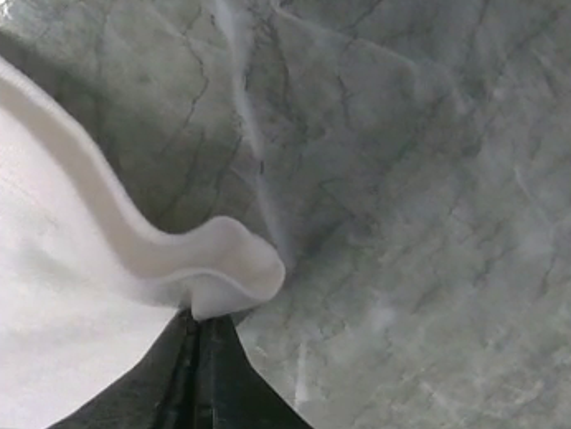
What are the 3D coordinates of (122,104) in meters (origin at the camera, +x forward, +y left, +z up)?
(0.119, 0.030, 0.020)

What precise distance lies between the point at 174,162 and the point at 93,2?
3.3 cm

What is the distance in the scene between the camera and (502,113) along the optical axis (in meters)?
0.125

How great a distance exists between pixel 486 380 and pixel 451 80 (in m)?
0.082

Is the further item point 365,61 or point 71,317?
point 71,317

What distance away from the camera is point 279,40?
4.51 inches

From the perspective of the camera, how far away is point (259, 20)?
0.369 ft

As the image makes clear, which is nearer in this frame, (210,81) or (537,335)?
(210,81)

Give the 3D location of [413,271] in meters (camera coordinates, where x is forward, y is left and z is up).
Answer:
(0.145, -0.028, -0.013)

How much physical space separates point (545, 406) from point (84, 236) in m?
0.125

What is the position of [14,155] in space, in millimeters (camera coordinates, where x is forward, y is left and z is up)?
(120, 52, 11)

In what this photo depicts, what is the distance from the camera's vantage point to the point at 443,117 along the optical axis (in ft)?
0.411

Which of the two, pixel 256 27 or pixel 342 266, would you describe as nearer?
pixel 256 27

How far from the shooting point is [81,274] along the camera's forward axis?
0.138 m

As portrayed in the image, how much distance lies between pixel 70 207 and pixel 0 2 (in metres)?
0.040

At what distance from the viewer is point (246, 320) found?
150mm

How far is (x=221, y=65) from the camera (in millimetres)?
116

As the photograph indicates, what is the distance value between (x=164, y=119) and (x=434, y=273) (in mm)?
68

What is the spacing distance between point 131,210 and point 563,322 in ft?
0.339

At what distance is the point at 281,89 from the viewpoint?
12.0 cm

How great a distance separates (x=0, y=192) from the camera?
0.126 m
